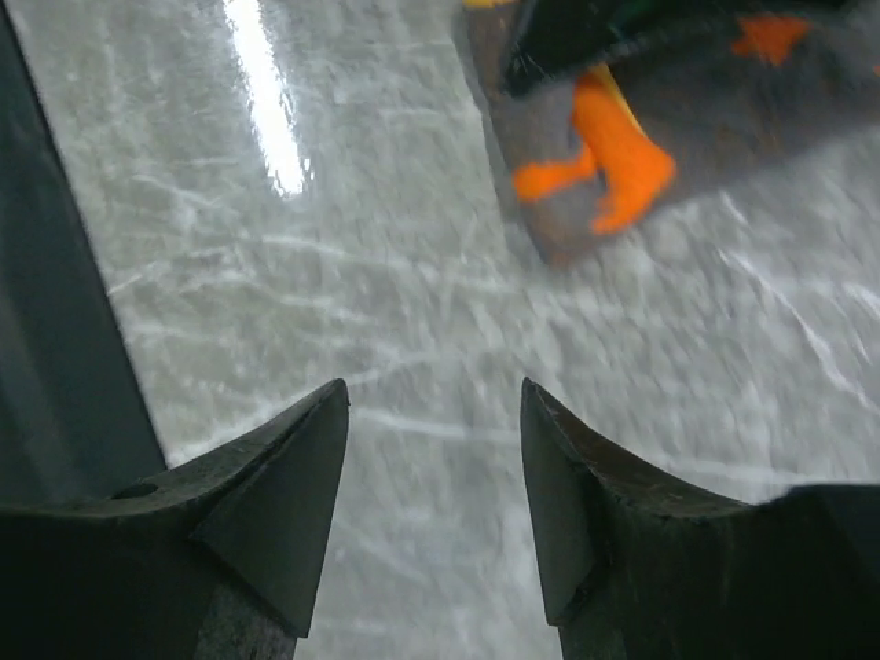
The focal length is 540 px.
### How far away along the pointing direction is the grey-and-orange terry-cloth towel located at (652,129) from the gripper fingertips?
Estimated 152 millimetres.

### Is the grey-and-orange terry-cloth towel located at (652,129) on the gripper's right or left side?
Right, that's it.

